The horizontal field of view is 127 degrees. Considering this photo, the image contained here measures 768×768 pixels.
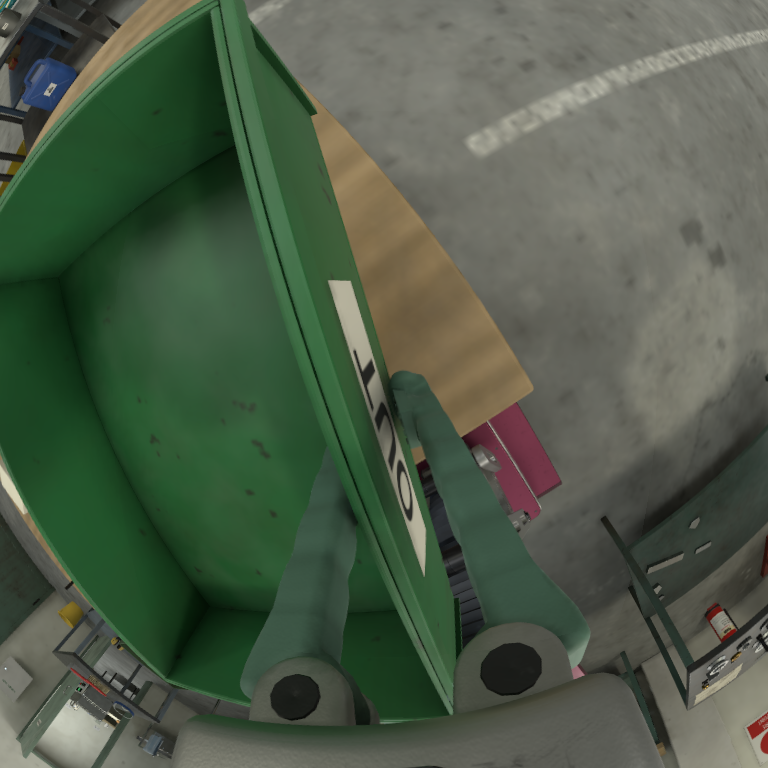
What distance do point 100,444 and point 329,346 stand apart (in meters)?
0.26

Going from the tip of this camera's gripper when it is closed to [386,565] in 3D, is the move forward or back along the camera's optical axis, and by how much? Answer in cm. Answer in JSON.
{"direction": "back", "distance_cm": 7.7}

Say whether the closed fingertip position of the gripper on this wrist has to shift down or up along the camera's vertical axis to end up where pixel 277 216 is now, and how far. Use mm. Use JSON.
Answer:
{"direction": "up", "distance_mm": 47}

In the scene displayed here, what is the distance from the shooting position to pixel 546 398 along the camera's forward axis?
1.15m

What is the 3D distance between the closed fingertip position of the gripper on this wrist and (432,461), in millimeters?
74

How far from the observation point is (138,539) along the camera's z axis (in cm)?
21.8

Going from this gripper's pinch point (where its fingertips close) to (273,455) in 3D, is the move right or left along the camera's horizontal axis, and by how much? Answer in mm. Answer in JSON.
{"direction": "left", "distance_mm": 69}

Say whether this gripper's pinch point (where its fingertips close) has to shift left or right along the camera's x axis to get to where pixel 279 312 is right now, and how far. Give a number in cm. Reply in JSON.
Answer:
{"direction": "left", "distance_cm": 5.7}

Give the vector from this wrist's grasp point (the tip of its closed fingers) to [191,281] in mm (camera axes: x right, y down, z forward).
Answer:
(-114, -68, 2)

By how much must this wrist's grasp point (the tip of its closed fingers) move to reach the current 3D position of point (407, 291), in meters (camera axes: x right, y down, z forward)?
(0.019, -0.089, 0.122)

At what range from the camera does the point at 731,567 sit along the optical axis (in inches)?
50.43

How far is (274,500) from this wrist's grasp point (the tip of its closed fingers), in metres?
0.11

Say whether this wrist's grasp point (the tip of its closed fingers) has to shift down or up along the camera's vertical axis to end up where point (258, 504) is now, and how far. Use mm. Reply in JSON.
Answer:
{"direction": "down", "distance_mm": 73}

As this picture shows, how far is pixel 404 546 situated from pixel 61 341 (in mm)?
284

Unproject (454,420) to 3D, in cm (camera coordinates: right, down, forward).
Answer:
(6.6, 3.4, 32.2)

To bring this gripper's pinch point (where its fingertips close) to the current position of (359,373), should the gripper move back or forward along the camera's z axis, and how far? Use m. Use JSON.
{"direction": "back", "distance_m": 0.054}

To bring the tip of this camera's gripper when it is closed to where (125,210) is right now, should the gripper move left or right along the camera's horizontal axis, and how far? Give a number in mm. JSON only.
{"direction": "left", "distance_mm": 168}

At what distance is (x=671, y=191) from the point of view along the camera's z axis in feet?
2.86

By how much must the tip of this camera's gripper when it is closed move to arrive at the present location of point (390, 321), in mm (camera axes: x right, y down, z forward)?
(4, -64, 130)

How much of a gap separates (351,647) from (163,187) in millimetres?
335
